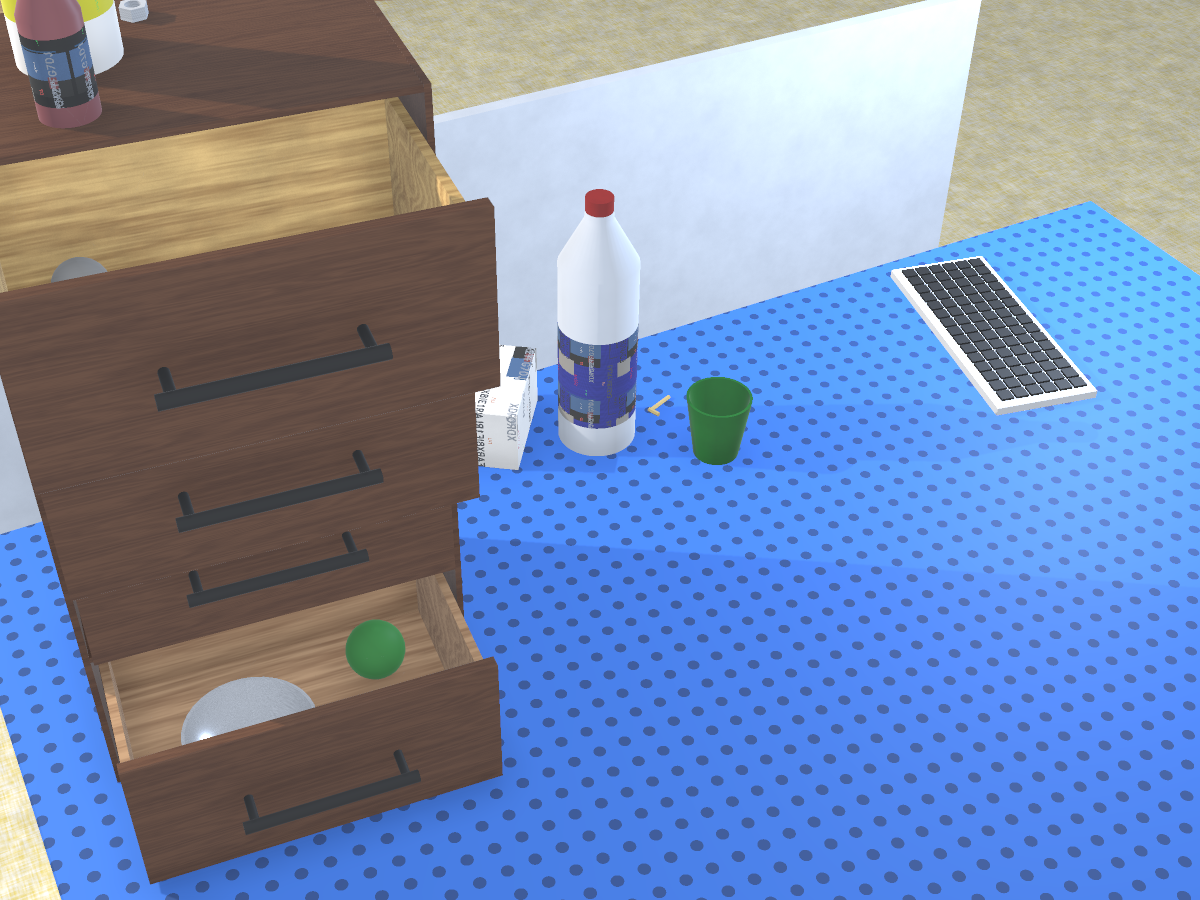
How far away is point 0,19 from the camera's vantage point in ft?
3.952

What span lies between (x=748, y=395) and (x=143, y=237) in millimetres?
770

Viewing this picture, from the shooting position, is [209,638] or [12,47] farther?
[209,638]

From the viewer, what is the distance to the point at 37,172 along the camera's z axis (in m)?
1.131

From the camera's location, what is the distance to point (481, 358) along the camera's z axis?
1.094m

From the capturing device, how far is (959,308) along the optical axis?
6.563ft

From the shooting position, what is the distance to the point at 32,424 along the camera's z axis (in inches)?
38.97

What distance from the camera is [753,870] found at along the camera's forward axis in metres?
1.374

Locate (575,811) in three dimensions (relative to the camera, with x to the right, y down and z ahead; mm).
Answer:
(-22, 322, 1420)

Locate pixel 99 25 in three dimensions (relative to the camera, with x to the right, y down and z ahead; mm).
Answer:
(-353, -299, 1123)

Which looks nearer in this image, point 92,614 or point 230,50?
point 230,50

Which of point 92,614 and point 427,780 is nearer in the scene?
point 92,614

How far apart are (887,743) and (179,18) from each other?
0.884m

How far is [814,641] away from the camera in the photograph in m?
1.582

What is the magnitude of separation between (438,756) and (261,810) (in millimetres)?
156

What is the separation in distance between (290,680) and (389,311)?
0.595m

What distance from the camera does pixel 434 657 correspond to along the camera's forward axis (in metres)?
1.548
